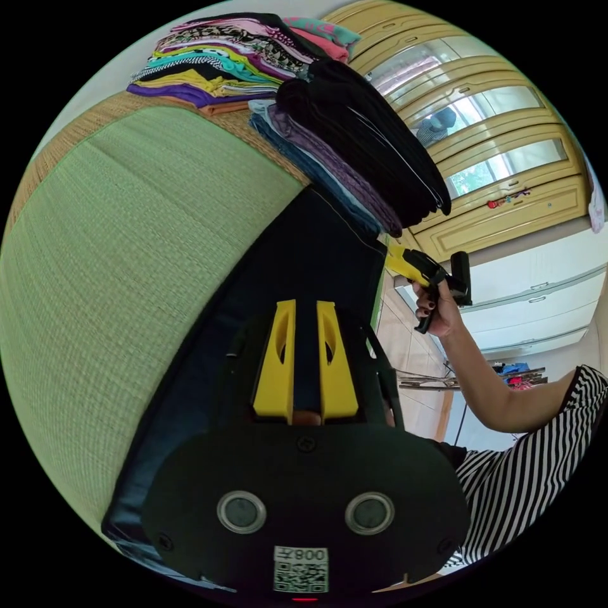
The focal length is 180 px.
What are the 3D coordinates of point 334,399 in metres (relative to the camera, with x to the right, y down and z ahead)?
(0.011, 0.036, 0.067)

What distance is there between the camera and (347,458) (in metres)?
0.043

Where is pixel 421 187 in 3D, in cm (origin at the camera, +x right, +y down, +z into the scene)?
(28.4, -30.8, 32.8)

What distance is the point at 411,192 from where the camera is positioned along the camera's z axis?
0.354 m

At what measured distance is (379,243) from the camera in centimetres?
47.8

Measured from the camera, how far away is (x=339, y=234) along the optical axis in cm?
40.0

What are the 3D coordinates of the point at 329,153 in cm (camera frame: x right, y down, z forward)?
(5.3, -38.0, 33.2)

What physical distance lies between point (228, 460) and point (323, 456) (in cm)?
3.0

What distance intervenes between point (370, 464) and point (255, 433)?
3.8cm

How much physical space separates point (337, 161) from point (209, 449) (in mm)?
524

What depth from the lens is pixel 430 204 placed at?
0.361 m

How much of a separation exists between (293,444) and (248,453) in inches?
0.58

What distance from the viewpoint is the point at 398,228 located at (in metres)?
0.466

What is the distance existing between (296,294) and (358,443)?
0.899ft

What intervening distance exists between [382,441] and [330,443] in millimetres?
17

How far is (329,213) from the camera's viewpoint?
39.3 centimetres

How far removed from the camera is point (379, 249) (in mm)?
479

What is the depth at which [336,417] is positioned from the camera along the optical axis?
0.206 feet
